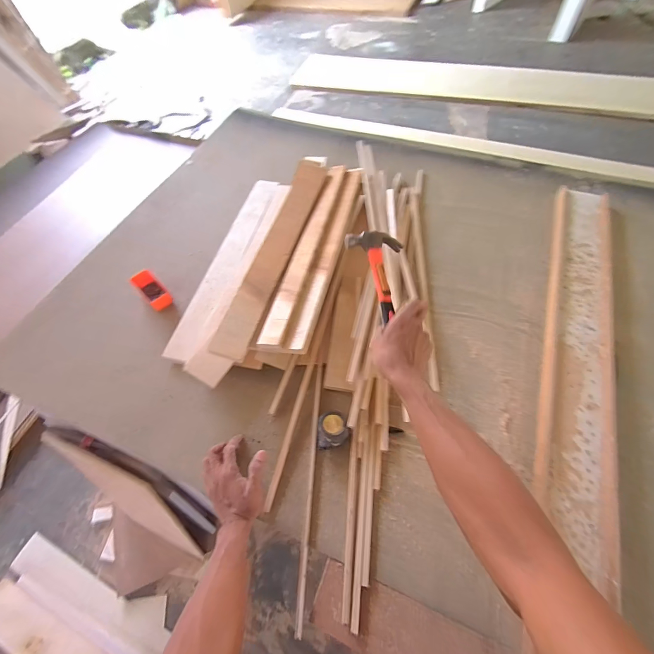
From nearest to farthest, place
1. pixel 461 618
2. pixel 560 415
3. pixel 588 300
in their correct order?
pixel 461 618, pixel 560 415, pixel 588 300

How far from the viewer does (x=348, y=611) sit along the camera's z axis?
486 mm

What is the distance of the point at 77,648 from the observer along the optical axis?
1.089m

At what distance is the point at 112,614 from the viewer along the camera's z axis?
1122mm

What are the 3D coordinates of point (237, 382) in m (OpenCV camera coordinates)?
(-0.184, 0.114, 0.661)

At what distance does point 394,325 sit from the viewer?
48.3 centimetres

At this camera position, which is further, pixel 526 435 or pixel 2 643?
pixel 2 643

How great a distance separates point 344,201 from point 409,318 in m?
0.507

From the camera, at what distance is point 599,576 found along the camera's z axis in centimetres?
48.1

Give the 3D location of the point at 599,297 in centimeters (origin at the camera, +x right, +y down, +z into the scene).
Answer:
(61.0, -6.7, 71.8)

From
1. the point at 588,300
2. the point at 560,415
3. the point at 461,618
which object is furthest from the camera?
the point at 588,300

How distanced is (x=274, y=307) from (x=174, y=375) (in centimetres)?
24.7

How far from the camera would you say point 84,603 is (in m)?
1.141

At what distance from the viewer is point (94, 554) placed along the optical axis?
1191mm

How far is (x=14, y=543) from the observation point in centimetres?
124.4

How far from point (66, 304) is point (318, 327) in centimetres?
66.1

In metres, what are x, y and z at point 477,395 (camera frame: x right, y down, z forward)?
(0.302, 0.137, 0.645)

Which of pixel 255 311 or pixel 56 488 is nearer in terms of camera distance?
pixel 255 311

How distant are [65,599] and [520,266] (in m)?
1.848

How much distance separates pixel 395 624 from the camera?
481 mm

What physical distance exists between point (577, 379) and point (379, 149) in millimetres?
839

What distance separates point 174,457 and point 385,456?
0.420 m

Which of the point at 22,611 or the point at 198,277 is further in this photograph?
the point at 22,611
